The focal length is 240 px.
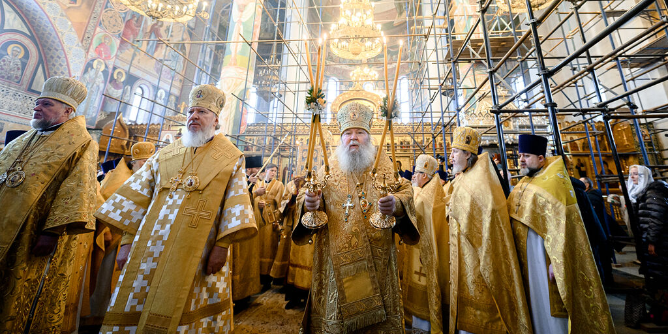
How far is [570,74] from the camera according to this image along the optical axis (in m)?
11.2

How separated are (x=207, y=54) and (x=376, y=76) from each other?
49.1 ft

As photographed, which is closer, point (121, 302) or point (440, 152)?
point (121, 302)

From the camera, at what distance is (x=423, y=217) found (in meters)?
3.11

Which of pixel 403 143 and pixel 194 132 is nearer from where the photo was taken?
pixel 194 132

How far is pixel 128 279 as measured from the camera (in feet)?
5.02

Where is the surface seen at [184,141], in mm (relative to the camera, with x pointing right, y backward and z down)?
(-1281, -2029, -216)

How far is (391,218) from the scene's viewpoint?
1651 mm

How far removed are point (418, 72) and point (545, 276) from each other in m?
5.76

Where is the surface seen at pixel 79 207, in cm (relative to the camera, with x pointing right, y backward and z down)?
(-208, -192, 33)

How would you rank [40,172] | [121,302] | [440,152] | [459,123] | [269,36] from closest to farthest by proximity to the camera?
[121,302]
[40,172]
[459,123]
[440,152]
[269,36]

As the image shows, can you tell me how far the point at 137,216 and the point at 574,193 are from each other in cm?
369

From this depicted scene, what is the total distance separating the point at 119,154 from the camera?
10.2 metres

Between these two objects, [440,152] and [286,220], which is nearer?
[286,220]

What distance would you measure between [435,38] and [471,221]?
520cm

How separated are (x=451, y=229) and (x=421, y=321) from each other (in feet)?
3.83

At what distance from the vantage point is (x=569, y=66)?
9391 millimetres

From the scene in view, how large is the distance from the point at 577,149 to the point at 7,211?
1380cm

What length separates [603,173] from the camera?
5781 mm

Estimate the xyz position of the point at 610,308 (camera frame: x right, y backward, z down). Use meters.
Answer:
(3.92, -3.34, 2.00)

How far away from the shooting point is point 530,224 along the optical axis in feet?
7.14

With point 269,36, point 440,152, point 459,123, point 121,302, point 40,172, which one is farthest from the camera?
point 269,36

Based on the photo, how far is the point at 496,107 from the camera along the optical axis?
281 cm
